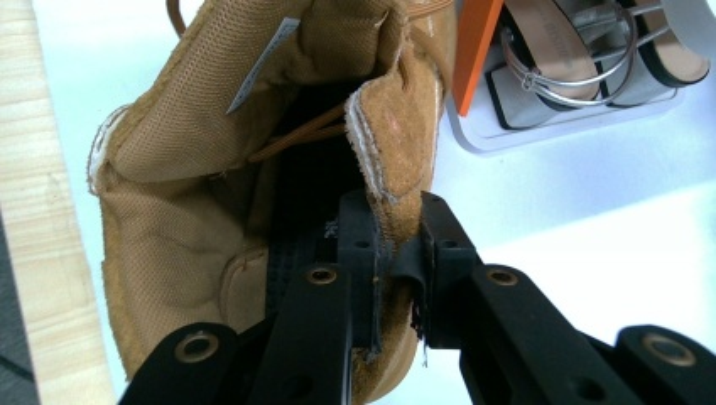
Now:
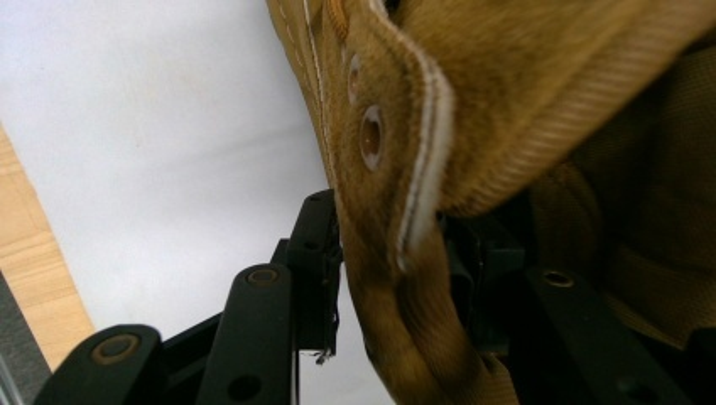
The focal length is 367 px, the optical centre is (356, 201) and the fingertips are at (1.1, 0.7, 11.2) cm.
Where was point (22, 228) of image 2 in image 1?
[60, 304]
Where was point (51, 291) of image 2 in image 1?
[72, 363]
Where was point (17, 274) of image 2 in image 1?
[44, 347]
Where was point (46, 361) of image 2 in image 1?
out of view
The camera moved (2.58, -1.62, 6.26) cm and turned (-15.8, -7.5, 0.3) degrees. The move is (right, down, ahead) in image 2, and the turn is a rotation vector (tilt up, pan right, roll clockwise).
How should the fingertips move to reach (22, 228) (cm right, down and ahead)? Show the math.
In image 1: (60, 304)
Lens distortion: small
Corrected for the turn = (60, 304) rotated by (15.8, 7.5, -0.3) degrees = (141, 197)
Disparity in x = 141 − 22 = 119 px
Pixels from centre = 141 − 356 = -215 px
Depth = (focal length × move right − pixels from centre × move ahead) / disparity = (367 × 2.58 − (-215) × 6.26) / 119 = (946.86 − (-1345.9)) / 119 = 2292.76 / 119 = 19.3 cm
Right of the camera = (x − centre x) × depth / focal length = (22 − 356) × 19.3 / 367 = -17.6 cm
Down from the camera = (y − centre y) × depth / focal length = (228 − 201) × 19.3 / 367 = 1.4 cm
From the fingertips = (right, down, depth) − fingertips = (-17.6, 1.4, 19.3) − (1.1, 0.7, 11.2) = (-18.7, 0.7, 8.1) cm
Between the fingers? no
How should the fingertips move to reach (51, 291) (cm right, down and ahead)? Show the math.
In image 1: (72, 363)
Lens distortion: small
Corrected for the turn = (72, 363) rotated by (15.8, 7.5, -0.3) degrees = (159, 246)
Disparity in x = 159 − 51 = 108 px
Pixels from centre = 159 − 356 = -197 px
Depth = (focal length × move right − pixels from centre × move ahead) / disparity = (367 × 2.58 − (-197) × 6.26) / 108 = (946.86 − (-1233.22)) / 108 = 2180.08 / 108 = 20.2 cm
Right of the camera ≈ -17.0 cm
Down from the camera ≈ 5.0 cm
From the fingertips = (right, down, depth) − fingertips = (-17.0, 5.0, 20.2) − (1.1, 0.7, 11.2) = (-18.1, 4.3, 9.0) cm
Between the fingers? no
